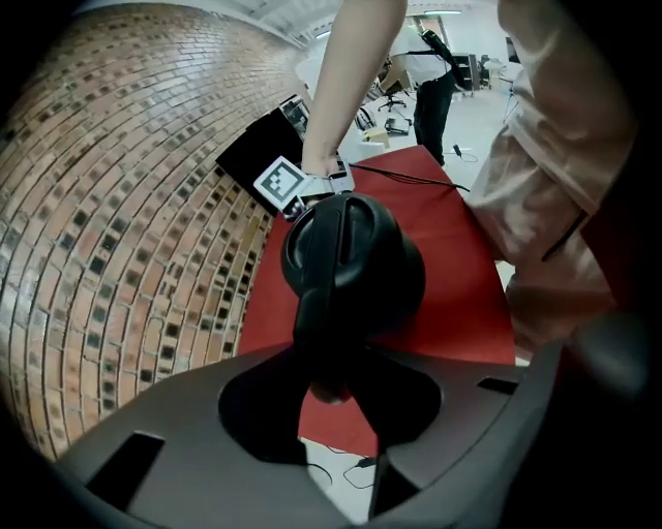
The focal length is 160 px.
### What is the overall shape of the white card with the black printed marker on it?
Roughly square

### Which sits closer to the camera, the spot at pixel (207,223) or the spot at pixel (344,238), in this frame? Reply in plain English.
When the spot at pixel (207,223) and the spot at pixel (344,238) are compared by distance to the camera, the closer is the spot at pixel (344,238).

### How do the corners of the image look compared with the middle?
Dark, almost black

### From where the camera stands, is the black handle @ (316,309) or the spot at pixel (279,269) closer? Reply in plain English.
Of the black handle @ (316,309) and the spot at pixel (279,269), the lower depth value goes to the black handle @ (316,309).

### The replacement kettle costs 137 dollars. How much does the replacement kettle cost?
137 dollars

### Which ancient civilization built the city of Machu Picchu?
The Inca civilization built Machu Picchu.

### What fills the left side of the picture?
It is a patterned brick wall.

